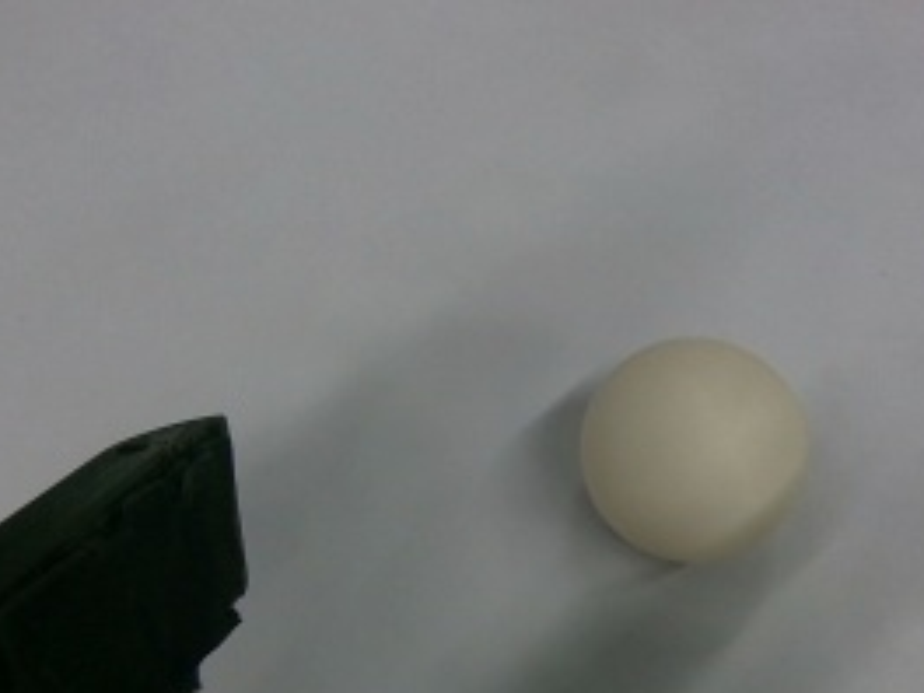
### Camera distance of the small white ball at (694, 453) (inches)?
about 4.8 in

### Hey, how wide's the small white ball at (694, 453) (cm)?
about 3.9 cm

